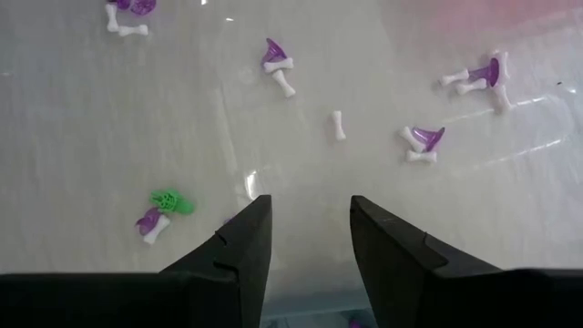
- Find the distance between pixel (199,94) and the camera.
A: 0.126m B: 0.031m C: 0.063m D: 0.255m
- D: 0.255m
- I'd like the distance from the camera to pixel (382,292).
A: 0.081m B: 0.041m C: 0.114m D: 0.057m
- A: 0.081m
- How far off is pixel (372,193) from whoever took this picture?
A: 1.593m B: 0.849m C: 0.453m D: 0.241m
- D: 0.241m
